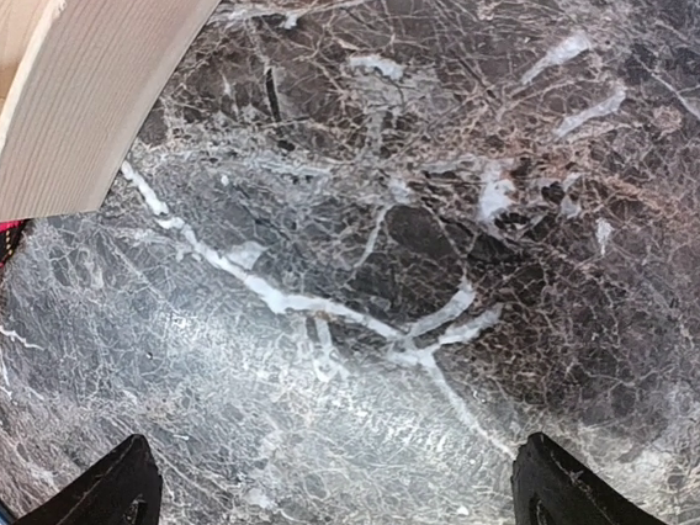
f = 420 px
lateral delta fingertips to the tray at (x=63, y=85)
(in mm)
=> Left: 75 millimeters.
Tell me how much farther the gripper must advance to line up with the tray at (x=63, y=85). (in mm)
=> 43 millimeters.
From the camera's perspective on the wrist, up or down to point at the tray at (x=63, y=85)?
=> Up.
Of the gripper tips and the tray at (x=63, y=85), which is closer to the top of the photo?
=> The tray at (x=63, y=85).
